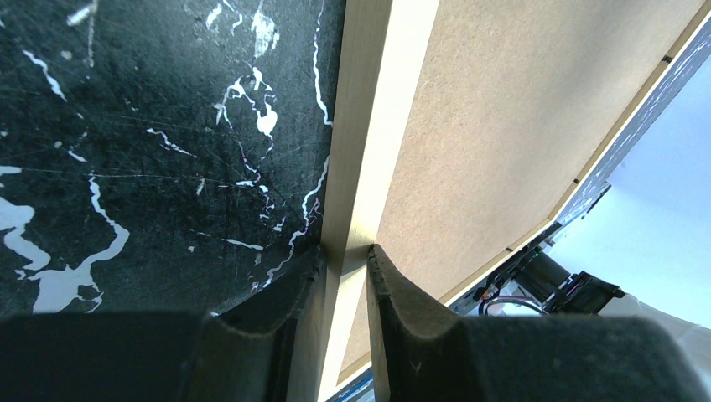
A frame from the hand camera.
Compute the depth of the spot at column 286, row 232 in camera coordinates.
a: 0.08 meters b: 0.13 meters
b: 0.13 meters

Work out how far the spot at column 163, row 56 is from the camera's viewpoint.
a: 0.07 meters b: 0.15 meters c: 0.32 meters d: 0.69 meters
a: 0.07 meters

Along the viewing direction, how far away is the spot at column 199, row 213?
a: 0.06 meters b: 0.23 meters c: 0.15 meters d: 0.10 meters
d: 0.10 meters

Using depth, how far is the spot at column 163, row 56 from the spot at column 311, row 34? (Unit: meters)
0.03 meters

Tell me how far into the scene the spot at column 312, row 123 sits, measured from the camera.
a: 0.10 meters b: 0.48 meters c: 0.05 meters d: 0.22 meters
a: 0.10 meters

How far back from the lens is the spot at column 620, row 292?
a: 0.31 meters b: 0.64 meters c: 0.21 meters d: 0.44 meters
d: 0.44 meters

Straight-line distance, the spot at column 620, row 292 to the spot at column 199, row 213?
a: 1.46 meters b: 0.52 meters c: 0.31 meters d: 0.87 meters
b: 0.52 meters

